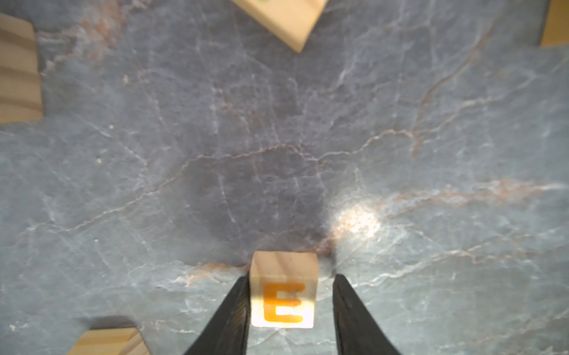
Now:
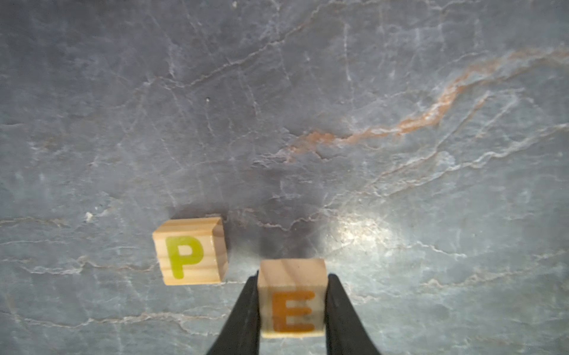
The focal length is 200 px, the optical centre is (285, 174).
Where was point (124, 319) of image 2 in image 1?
out of view
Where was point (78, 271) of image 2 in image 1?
out of view
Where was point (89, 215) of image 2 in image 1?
[12, 326]
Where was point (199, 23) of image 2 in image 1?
[67, 180]
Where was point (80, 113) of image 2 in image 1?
out of view
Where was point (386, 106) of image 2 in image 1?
[273, 243]
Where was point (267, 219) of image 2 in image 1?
[179, 328]
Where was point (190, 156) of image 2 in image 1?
[92, 283]
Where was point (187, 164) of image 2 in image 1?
[91, 290]
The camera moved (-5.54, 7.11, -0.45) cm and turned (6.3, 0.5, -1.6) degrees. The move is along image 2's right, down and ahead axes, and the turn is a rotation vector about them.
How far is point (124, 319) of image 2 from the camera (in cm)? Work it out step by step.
In image 1: out of view, so can't triangulate
Depth ≈ 12.9 cm
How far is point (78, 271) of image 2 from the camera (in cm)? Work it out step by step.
In image 1: out of view, so can't triangulate
Depth ≈ 12.0 cm
